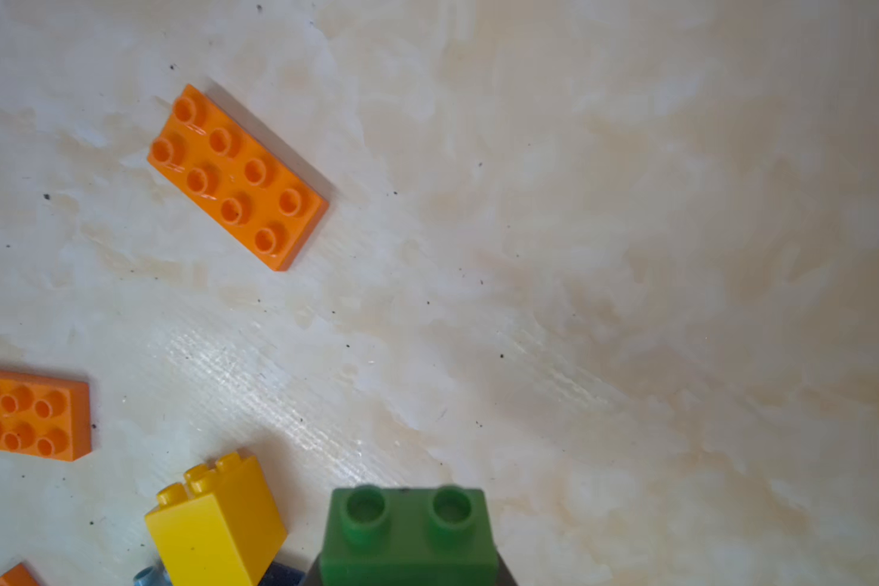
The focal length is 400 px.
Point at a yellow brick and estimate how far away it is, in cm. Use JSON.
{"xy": [214, 524], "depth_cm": 14.9}
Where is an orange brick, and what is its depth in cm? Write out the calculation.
Position in the image: (206, 155)
Opposite edges: (167, 121), (305, 240)
Span in the image = sqrt((305 - 167)**2 + (240 - 121)**2) = 182 px
True span ~ 6.6 cm
Distance from the camera = focal length * true span / span in the image = 400 * 6.6 / 182 = 14.5 cm
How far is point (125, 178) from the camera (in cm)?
16.6
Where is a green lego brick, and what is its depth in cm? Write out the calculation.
Position in the image: (409, 558)
Opposite edges: (320, 576), (495, 576)
Span in the image = 495 - 320 = 175 px
True span ~ 3.1 cm
Distance from the camera = focal length * true span / span in the image = 400 * 3.1 / 175 = 7.1 cm
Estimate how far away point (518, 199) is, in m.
0.15
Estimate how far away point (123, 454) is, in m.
0.18
